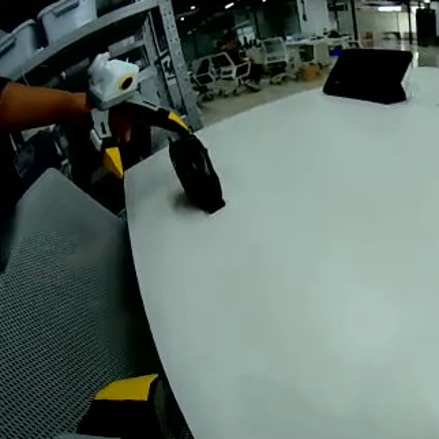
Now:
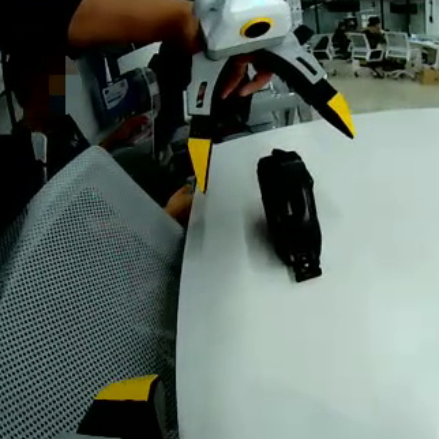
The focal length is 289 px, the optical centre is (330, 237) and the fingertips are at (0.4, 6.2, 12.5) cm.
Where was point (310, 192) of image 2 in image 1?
[206, 154]
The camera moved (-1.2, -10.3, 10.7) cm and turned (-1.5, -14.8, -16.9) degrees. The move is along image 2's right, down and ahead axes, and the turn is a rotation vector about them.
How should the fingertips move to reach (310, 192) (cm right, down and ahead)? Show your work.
Match in image 1: (206, 154)
Lens distortion: too large to triangulate
Depth: about 24.8 cm
Right of the camera = (x - centre x) * depth / focal length = (310 - 330) * 24.8 / 289 = -1.7 cm
Down from the camera = (y - centre y) * depth / focal length = (192 - 237) * 24.8 / 289 = -3.9 cm
From the fingertips = (right, down, depth) - fingertips = (-1.7, -3.9, 24.8) - (0.4, 6.2, 12.5) = (-2.1, -10.1, 12.3) cm
Would the fingertips close on that exact spot? no
